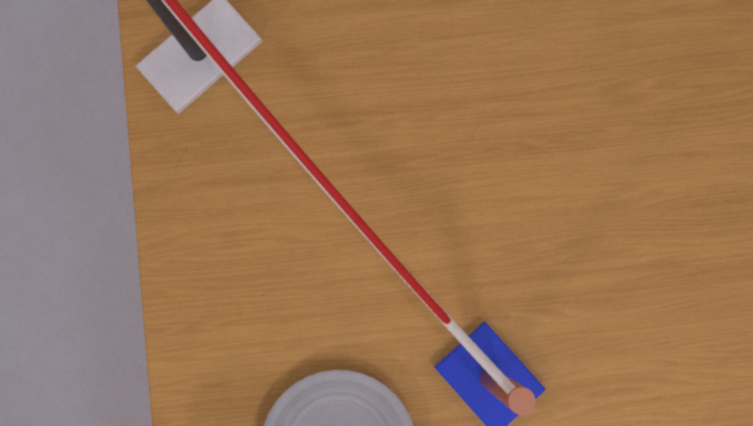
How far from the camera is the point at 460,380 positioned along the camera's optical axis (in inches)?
35.60

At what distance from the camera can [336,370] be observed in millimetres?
901

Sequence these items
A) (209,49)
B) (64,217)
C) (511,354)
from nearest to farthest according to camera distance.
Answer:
(209,49) → (511,354) → (64,217)

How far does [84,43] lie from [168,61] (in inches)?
42.28

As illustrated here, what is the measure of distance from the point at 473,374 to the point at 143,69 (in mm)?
486

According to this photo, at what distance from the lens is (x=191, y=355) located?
920mm

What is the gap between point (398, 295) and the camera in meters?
0.927

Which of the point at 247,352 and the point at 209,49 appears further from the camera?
the point at 247,352

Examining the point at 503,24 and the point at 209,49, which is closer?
the point at 209,49

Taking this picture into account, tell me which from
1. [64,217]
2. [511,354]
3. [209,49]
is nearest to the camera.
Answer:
[209,49]

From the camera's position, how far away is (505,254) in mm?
932

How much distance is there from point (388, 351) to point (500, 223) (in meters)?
0.186

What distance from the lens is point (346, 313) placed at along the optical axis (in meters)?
0.925

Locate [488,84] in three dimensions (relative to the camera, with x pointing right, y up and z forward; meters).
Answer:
(0.125, 0.143, 0.950)

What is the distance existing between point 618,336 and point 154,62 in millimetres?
586

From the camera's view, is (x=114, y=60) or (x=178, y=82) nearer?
(x=178, y=82)

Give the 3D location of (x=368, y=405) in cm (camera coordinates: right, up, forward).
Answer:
(-0.9, -20.4, 90.8)

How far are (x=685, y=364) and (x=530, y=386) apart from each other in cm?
17.3

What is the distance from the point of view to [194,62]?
936mm

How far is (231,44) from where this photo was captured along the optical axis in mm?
938

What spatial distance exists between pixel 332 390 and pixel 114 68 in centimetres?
123.5

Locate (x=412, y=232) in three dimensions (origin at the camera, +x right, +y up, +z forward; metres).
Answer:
(0.039, -0.022, 0.934)

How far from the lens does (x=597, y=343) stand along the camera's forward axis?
0.923 m
